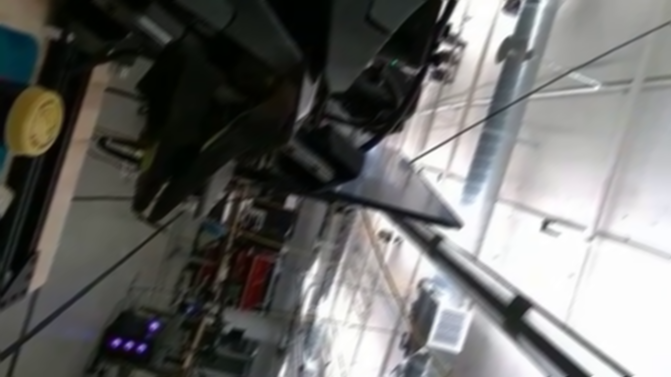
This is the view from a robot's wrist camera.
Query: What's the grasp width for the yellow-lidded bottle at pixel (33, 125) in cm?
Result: 3.6 centimetres.
